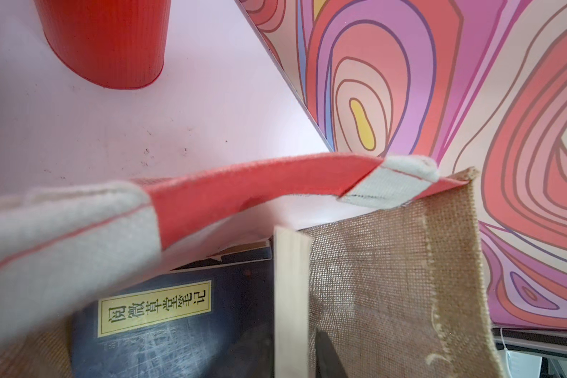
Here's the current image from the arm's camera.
If this photo were printed and then turned round through a full circle, which side would the navy book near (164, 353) be on, right or left?
=> left
Seen from the camera, to align the gripper with the navy book, should I move the navy book left or right?
=> right
